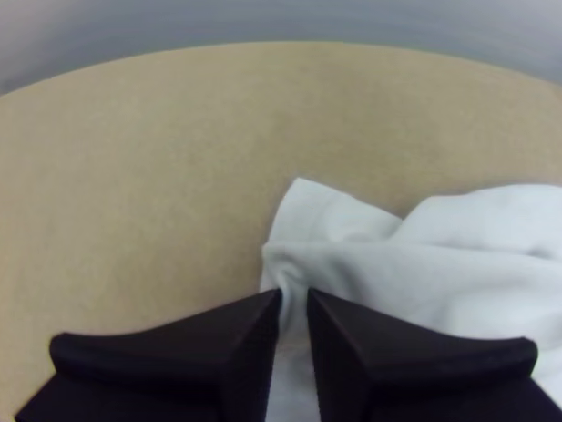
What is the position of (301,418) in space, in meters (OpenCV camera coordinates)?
(0.008, 0.088, 0.113)

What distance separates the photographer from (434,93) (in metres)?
0.175

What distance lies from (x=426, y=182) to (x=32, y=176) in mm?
224

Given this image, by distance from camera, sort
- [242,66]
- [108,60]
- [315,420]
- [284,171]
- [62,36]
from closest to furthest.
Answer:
[315,420] < [284,171] < [242,66] < [62,36] < [108,60]

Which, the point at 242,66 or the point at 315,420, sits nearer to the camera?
the point at 315,420

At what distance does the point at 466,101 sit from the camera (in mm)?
176

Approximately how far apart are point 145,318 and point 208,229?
50 millimetres

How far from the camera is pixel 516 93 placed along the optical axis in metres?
0.187

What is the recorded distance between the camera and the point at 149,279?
0.130 meters

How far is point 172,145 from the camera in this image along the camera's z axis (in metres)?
0.152

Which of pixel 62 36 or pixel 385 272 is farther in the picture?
pixel 62 36

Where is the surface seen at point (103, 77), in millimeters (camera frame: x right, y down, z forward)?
(-115, -86, 166)

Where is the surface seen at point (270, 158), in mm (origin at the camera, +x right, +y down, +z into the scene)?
(-5, -26, 152)

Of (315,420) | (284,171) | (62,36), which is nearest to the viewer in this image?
(315,420)

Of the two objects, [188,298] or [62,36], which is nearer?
[188,298]

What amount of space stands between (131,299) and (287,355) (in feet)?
0.239

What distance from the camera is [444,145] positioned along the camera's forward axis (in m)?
0.162

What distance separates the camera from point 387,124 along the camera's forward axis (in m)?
0.163

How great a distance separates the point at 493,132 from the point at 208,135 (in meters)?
0.179

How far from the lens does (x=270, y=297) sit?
0.089m

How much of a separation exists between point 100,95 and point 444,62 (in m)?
0.234

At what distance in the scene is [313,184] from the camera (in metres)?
0.145

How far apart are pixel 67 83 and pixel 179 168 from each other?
0.386 ft
